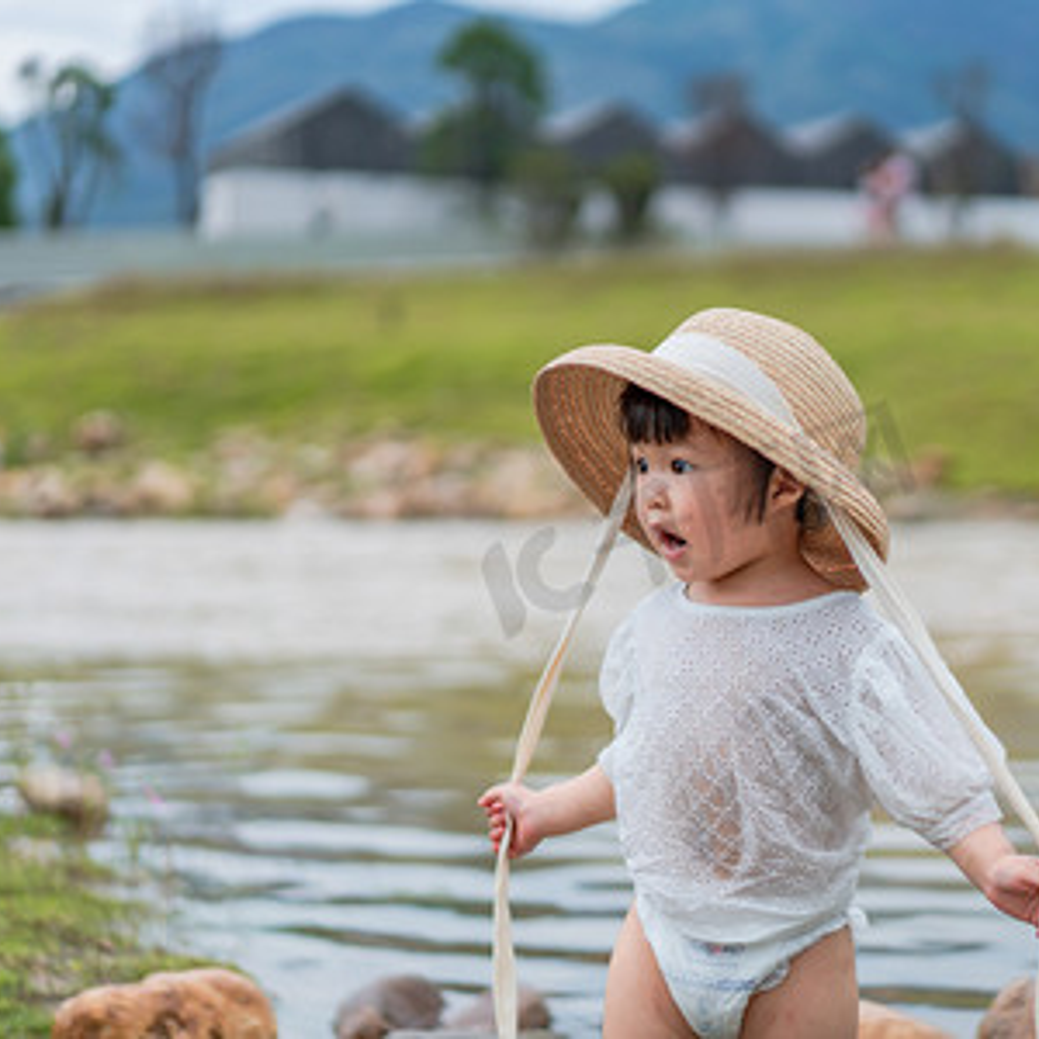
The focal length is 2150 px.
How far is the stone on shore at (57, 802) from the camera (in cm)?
523.4
